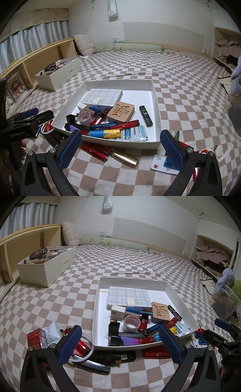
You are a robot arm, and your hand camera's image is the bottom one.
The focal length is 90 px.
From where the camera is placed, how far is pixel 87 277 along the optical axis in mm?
429

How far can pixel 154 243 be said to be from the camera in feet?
3.602

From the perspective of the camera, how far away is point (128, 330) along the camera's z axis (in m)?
0.227

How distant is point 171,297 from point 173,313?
0.323 feet

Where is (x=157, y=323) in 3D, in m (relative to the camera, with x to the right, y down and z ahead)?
(0.118, 0.076, 0.266)

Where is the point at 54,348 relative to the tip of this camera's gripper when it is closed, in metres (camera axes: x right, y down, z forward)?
(-0.057, 0.008, -0.073)

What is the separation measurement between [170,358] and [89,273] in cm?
50.4

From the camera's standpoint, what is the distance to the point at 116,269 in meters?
0.523

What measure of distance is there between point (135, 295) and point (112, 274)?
0.213 m

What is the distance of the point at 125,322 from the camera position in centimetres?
24.3

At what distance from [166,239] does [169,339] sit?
1.495 meters

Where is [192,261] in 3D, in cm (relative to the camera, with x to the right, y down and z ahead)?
(133.9, -68.8, 120.2)

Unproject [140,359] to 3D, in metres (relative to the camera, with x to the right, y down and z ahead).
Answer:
(0.049, 0.143, 0.183)

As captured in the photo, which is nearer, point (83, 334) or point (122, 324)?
point (83, 334)

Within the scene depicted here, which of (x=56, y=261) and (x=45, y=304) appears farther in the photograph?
(x=56, y=261)

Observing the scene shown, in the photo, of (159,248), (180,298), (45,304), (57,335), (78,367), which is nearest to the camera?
(78,367)

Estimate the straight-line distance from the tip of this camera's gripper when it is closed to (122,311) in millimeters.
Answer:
123

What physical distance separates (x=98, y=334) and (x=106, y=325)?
37 mm

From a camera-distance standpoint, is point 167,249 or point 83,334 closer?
point 83,334

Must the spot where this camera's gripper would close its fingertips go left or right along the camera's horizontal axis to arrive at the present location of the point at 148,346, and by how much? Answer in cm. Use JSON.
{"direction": "right", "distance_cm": 6.6}

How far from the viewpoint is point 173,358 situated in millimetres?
63

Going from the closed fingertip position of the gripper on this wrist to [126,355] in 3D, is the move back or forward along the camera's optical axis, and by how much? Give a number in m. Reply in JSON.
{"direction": "forward", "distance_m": 0.050}

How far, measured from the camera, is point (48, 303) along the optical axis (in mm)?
257

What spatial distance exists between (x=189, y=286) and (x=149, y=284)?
40.0 cm

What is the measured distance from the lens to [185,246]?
1084 millimetres

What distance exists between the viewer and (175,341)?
0.069 metres

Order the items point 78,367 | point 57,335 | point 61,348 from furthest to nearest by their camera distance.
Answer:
point 57,335
point 78,367
point 61,348
